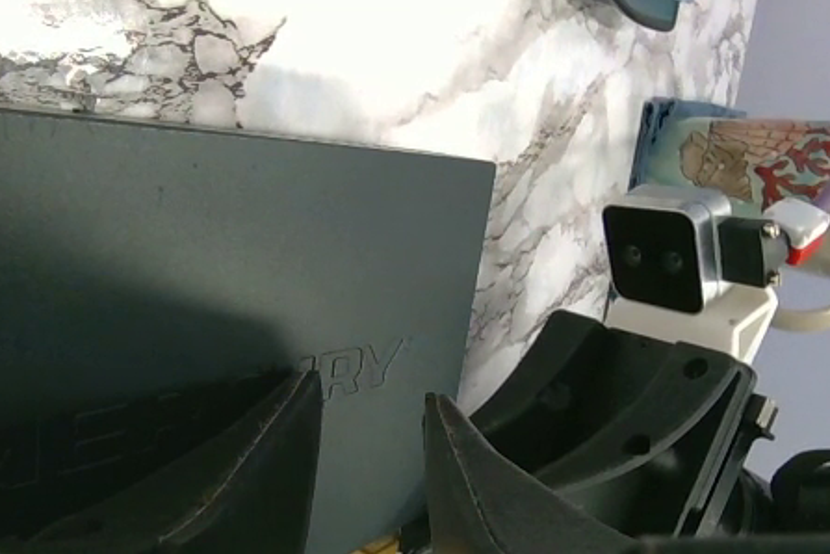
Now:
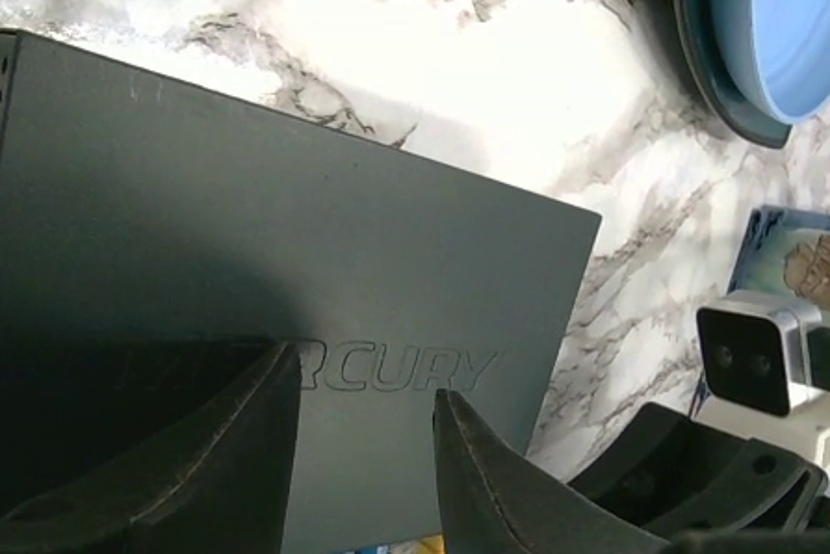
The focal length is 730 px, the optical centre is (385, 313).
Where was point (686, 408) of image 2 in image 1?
[599, 313]
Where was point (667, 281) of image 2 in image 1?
[572, 184]
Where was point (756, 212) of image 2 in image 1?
[648, 105]
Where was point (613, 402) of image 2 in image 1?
[532, 316]
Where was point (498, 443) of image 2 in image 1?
on the gripper
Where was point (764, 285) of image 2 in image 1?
[662, 178]
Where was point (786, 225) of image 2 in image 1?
[677, 116]
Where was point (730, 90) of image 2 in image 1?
out of view
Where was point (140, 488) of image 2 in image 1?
on the gripper
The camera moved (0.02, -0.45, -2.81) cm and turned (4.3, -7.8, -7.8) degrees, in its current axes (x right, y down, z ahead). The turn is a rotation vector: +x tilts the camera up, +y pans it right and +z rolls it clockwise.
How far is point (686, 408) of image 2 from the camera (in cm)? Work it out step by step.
Same point in image 1: (599, 313)
Lens distortion: small
Without the rotation = (599, 313) rotated by (-4.3, 7.8, 7.8) degrees = (707, 407)
Parallax in x = 707 - 686 = 21 px
Pixels from centre = 707 - 385 = 322 px
Depth = (focal length * move right - pixels from centre * move ahead) / parallax = (730 * 0.02 - 322 * (-2.81)) / 21 = (14.6 - (-904.82)) / 21 = 919.42 / 21 = 43.8 cm
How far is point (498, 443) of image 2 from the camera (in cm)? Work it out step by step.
Same point in image 1: it moves with the camera, so can't triangulate
Depth ≈ 11.0 cm
